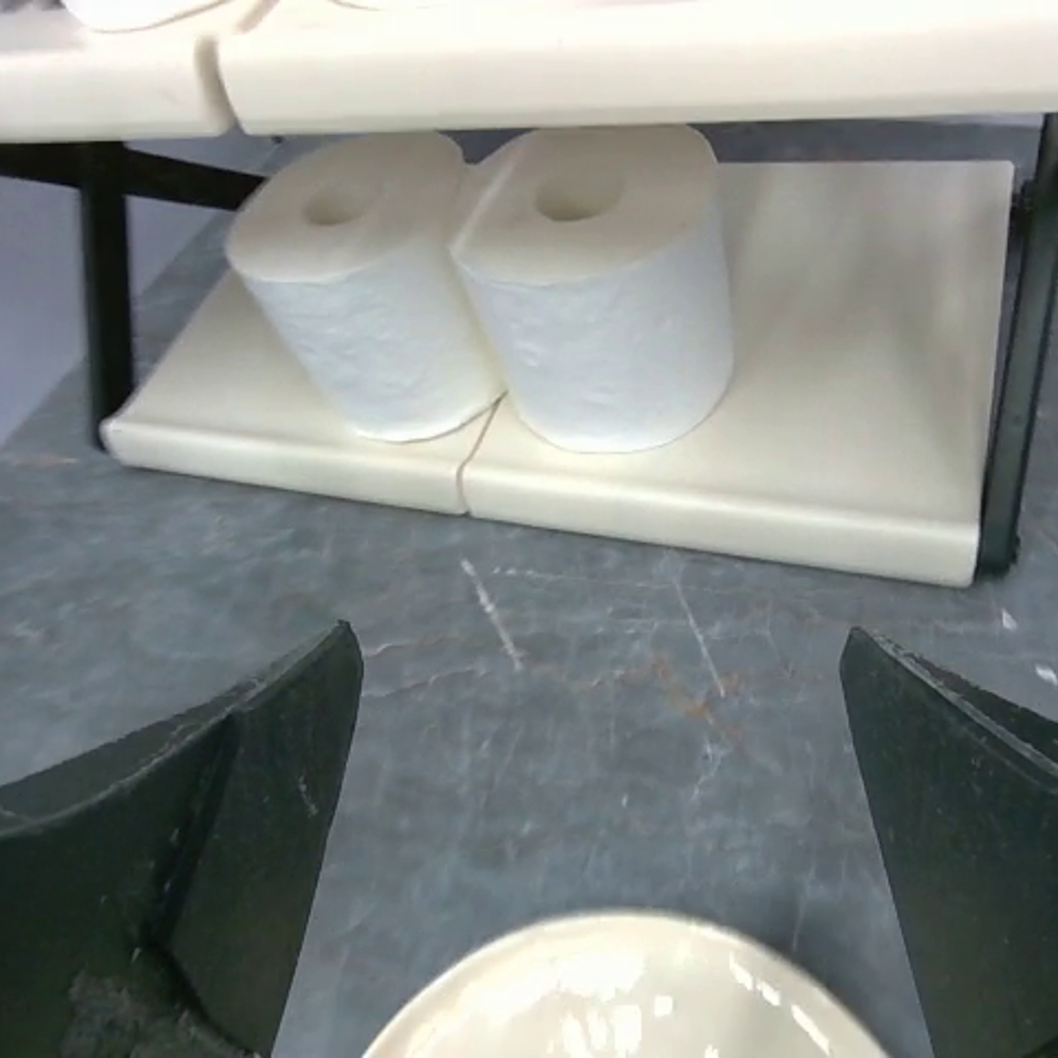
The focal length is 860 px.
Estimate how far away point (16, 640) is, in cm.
44.4
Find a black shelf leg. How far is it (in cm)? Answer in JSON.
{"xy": [102, 159], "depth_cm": 43.7}
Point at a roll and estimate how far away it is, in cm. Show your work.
Pixel: (587, 232)
Edges: (472, 300), (727, 279)
Size in the image = sqrt((727 - 472)^2 + (300 - 279)^2) = 256 px
Actual size ≈ 10.2 cm
Distance = focal length * actual size / size in the image = 860 * 10.2 / 256 = 34.3 cm
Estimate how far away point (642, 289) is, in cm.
31.7
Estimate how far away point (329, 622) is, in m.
0.409
